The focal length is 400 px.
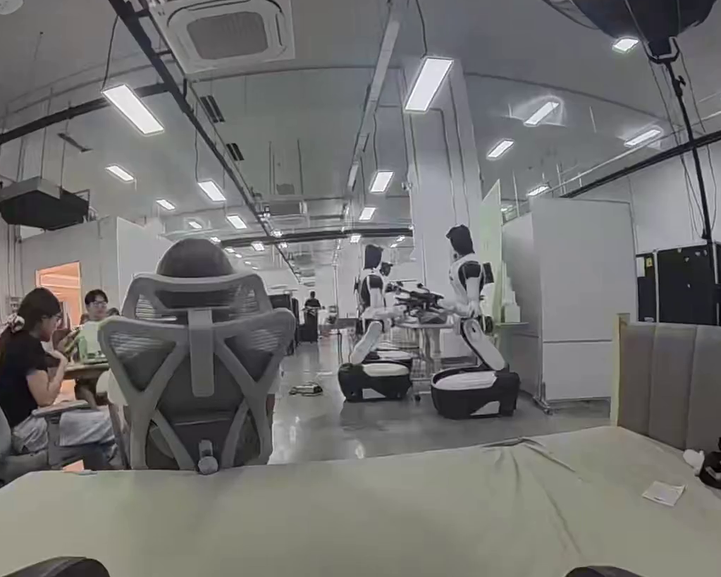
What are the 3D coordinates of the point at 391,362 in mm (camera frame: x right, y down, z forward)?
(321, 754, 4054)

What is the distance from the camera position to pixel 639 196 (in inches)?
246.33

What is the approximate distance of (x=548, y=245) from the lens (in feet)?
10.282

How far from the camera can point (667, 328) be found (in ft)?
3.132

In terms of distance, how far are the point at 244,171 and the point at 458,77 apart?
4.374 meters

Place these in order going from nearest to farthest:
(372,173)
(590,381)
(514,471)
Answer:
1. (514,471)
2. (590,381)
3. (372,173)

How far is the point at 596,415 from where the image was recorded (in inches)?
107.51

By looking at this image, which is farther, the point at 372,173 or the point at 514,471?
the point at 372,173

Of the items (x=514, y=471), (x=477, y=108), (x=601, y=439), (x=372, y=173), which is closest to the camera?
(x=514, y=471)

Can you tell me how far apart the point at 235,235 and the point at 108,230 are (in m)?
2.540

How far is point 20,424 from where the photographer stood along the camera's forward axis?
1.168 metres

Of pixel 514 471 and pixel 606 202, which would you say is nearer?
pixel 514 471

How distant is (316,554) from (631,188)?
8.228m

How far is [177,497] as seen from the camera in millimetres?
803

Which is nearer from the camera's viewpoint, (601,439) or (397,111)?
(601,439)

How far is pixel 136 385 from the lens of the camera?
92.9 cm

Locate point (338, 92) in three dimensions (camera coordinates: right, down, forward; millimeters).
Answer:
(-322, -3374, 6463)

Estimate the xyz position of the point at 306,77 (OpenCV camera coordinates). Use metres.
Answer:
(-0.813, -3.533, 6.160)

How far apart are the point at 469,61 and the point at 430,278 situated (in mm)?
3735

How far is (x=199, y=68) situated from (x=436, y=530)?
3.937 m

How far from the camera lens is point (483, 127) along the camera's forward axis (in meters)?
6.706

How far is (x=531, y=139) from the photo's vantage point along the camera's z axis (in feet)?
22.418

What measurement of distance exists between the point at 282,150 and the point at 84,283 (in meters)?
4.369
